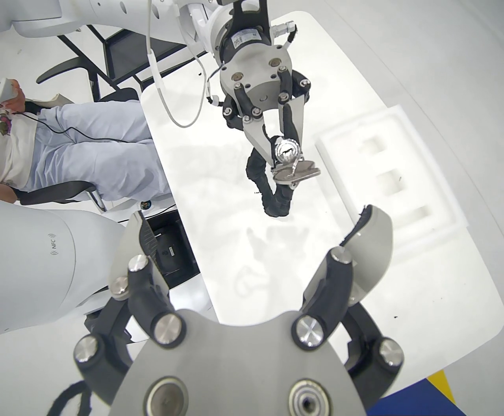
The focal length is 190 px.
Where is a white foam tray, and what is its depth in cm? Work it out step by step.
Location: (377, 159)
Edges: (358, 118), (423, 247)
Size in pixels = √((423 - 358)² + (247 - 118)²) = 144 px
True size ≈ 31.1 cm
Distance = focal length · true size / size in pixels = 190 · 31.1 / 144 = 41.0 cm
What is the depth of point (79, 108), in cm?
65.7
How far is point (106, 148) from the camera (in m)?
0.633
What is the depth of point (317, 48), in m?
0.515
